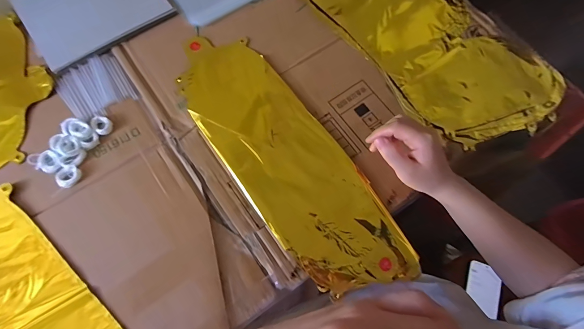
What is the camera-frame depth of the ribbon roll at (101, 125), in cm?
42.0
